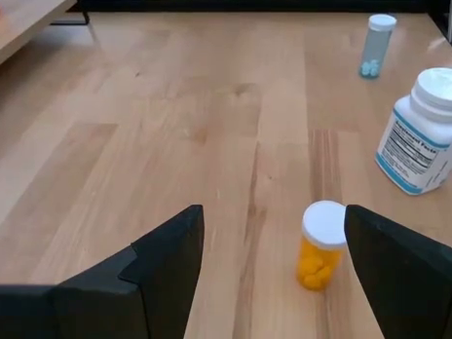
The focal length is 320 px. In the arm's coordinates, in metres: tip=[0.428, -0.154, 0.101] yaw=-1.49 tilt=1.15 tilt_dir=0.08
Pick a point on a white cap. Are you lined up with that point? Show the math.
White cap: pixel (324, 212)
Going straight down, the gripper lands at: (259, 329)
Offset right in the image ~ 0.032 m
Offset up in the image ~ 0.034 m
Image right, in the arm's axes = (cos(yaw), sin(yaw)) = (cos(-1.49), sin(-1.49)) = (0.081, -0.997)
Image up, in the arm's axes = (-sin(yaw), cos(yaw)) = (0.997, 0.081)
Move = offset right * image right + offset up * image up = 0.032 * (0.081, -0.997) + 0.034 * (0.997, 0.081) = (0.036, -0.029) m
Target = tip + move = (0.428, -0.154) + (0.036, -0.029) = (0.464, -0.183) m
Length of the move = sqrt(0.036**2 + (-0.029)**2) = 0.046 m
Lined up (within 0.02 m)? 0.046 >= 0.02, so no
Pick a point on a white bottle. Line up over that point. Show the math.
White bottle: pixel (431, 130)
Going straight down, the gripper lands at: (259, 329)
Offset right in the image ~ 0.111 m
Offset up in the image ~ 0.096 m
Image right, in the arm's axes = (cos(yaw), sin(yaw)) = (cos(-1.49), sin(-1.49)) = (0.081, -0.997)
Image up, in the arm's axes = (-sin(yaw), cos(yaw)) = (0.997, 0.081)
Move = offset right * image right + offset up * image up = 0.111 * (0.081, -0.997) + 0.096 * (0.997, 0.081) = (0.105, -0.103) m
Target = tip + move = (0.428, -0.154) + (0.105, -0.103) = (0.533, -0.257) m
Length of the move = sqrt(0.105**2 + (-0.103)**2) = 0.147 m
Lined up before the move (within 0.02 m)? 0.147 >= 0.02, so no
